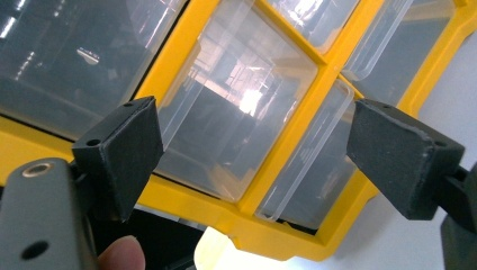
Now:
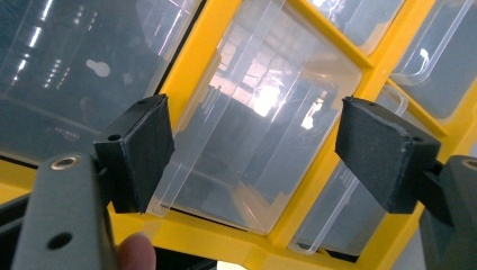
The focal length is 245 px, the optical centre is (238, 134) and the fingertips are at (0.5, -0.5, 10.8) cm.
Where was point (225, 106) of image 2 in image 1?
[201, 91]
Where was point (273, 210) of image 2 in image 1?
[242, 183]
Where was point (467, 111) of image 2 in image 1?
[405, 106]
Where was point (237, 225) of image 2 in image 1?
[211, 192]
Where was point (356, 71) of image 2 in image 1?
[313, 67]
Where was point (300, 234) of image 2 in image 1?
[265, 205]
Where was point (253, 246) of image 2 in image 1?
[224, 210]
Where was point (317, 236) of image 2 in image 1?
[278, 207]
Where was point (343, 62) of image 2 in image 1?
[304, 60]
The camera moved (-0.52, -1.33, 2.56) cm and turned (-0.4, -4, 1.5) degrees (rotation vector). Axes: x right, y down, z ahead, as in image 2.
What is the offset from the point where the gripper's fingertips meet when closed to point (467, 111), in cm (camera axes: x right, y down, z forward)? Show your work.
Match in image 1: (405, 106)
Lens distortion: small
With the camera's turn undone = (405, 106) rotated by (0.4, 4, -1.5) degrees = (431, 98)
Disparity in x = 431 - 467 = -36 px
Pixels from centre = 431 - 238 = 193 px
Depth = (focal length * move right - pixels from centre * move ahead) / disparity = (245 * (-0.52) - 193 * 2.56) / (-36) = (-127.4 - 494.08) / (-36) = -621.48 / (-36) = 17.3 cm
Right of the camera: about 16.4 cm
Down from the camera: about -1.6 cm
From the fingertips = (right, down, depth) - fingertips = (16.4, -1.6, 17.3) - (0.5, -0.5, 10.8) = (15.9, -1.1, 6.5) cm
Between the fingers? no
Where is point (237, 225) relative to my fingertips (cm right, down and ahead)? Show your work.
Match in image 1: (211, 192)
Lens distortion: small
With the camera's turn undone = (211, 192) rotated by (0.4, 4, -1.5) degrees = (230, 190)
Disparity in y = 190 - 225 = -35 px
Pixels from centre = 190 - 134 = 56 px
Depth = (focal length * move down - pixels from centre * move ahead) / disparity = (245 * (-1.33) - 56 * 2.56) / (-35) = (-325.85 - 143.36) / (-35) = -469.21 / (-35) = 13.4 cm
Right of the camera = (x - centre x) * depth / focal length = (237 - 238) * 13.4 / 245 = -0.1 cm
Down from the camera = (y - centre y) * depth / focal length = (225 - 134) * 13.4 / 245 = 5.0 cm
From the fingertips = (right, down, depth) - fingertips = (-0.1, 5.0, 13.4) - (0.5, -0.5, 10.8) = (-0.6, 5.5, 2.6) cm
Between the fingers? no
